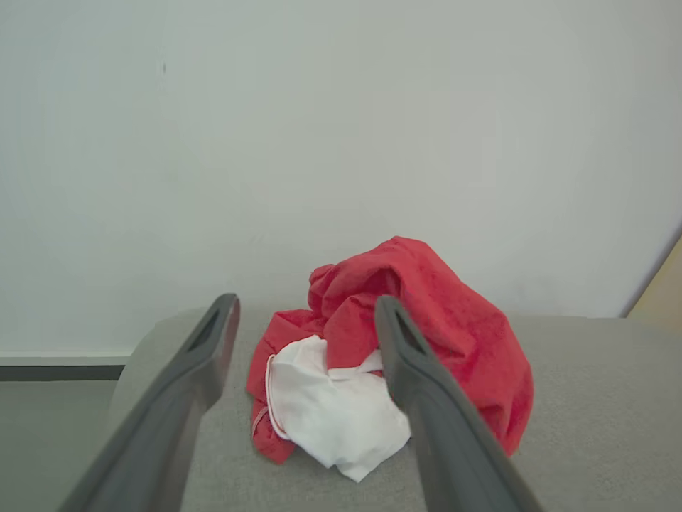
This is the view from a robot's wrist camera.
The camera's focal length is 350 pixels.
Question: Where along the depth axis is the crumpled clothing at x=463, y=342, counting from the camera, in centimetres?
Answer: 25.4 cm or so.

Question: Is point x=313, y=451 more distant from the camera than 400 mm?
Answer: no

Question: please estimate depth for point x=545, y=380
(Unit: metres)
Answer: Roughly 0.397 m from the viewpoint.

